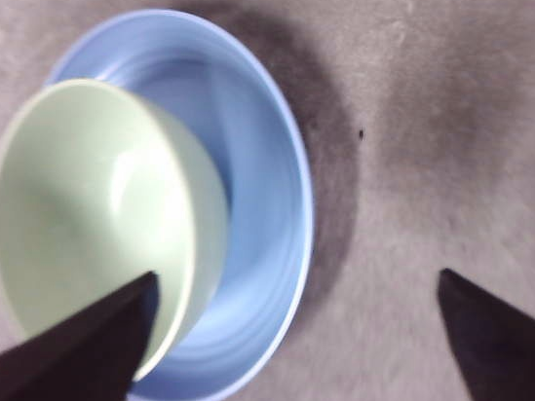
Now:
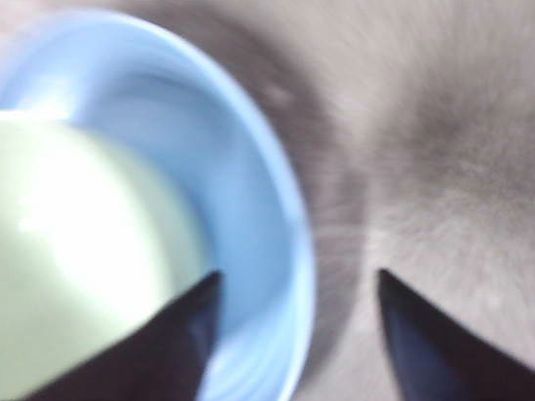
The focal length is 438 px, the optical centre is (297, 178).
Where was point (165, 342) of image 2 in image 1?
on the gripper
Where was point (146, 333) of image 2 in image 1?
on the gripper
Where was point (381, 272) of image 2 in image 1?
on the gripper
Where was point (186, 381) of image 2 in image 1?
on the gripper
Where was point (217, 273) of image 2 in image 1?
on the gripper
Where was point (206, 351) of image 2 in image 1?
on the gripper
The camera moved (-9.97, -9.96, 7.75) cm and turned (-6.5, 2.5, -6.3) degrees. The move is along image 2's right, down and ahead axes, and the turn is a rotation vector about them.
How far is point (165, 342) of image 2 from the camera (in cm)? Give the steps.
Same point in image 1: it moves with the camera, so can't triangulate
Depth ~ 8.3 cm
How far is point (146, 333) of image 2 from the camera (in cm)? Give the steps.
Same point in image 1: it moves with the camera, so can't triangulate
Depth ~ 8.7 cm
